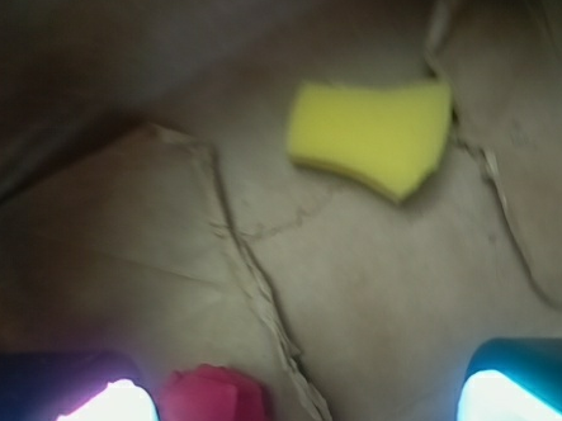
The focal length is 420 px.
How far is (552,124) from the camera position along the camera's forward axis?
0.651 ft

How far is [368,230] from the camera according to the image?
0.193m

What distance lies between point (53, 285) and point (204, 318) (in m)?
0.071

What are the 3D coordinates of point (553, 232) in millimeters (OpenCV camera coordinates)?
(129, 10, 189)

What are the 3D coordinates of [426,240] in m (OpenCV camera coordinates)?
(0.068, 0.014, 0.192)

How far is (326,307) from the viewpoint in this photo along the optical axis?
0.615 ft

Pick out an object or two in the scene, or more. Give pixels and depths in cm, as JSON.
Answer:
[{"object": "yellow sponge wedge", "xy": [374, 137], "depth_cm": 17.5}, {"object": "brown paper bag", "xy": [97, 251], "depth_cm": 19.0}]

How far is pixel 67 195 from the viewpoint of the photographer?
0.193m

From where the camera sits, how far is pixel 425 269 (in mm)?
190

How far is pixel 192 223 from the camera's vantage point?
7.46 inches

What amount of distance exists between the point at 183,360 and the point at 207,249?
0.164ft

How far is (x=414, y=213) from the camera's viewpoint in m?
0.194

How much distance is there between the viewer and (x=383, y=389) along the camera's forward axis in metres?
0.181

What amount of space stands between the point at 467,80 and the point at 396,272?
10.2 centimetres
